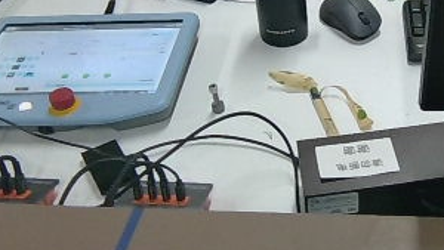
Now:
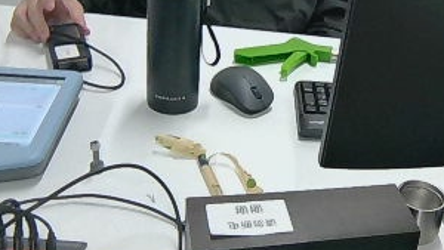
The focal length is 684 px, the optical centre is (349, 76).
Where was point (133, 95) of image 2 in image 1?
[248, 29]
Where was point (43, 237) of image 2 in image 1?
[173, 184]
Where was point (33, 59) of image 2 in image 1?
[154, 0]
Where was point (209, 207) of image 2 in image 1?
[318, 150]
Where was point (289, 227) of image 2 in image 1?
[395, 166]
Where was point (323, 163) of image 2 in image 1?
[423, 105]
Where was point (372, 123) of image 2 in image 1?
out of view
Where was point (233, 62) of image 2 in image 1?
out of view
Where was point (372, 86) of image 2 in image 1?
out of view
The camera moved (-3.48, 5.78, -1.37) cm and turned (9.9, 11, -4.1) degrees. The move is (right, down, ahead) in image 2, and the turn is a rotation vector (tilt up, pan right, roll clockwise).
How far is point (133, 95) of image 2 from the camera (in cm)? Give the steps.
In image 1: (248, 29)
Lens distortion: small
With the camera's turn undone = (248, 29) rotated by (-9.9, -11, 4.1) degrees = (107, 136)
Parallax in y = 136 - 95 = 41 px
Pixels from centre = 136 - 76 = 60 px
Depth = (focal length · move down - pixels from centre · move ahead) / parallax = (684 · 5.78 - 60 · (-1.37)) / 41 = (3953.52 - (-82.2)) / 41 = 4035.72 / 41 = 98.4 cm
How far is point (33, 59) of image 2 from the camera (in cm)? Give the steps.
In image 1: (154, 0)
Lens distortion: small
With the camera's turn undone = (154, 0) rotated by (-9.9, -11, 4.1) degrees = (6, 98)
Parallax in y = 98 - 59 = 39 px
Pixels from centre = 98 - 76 = 22 px
Depth = (focal length · move down - pixels from centre · move ahead) / parallax = (684 · 5.78 - 22 · (-1.37)) / 39 = (3953.52 - (-30.14)) / 39 = 3983.66 / 39 = 102.1 cm
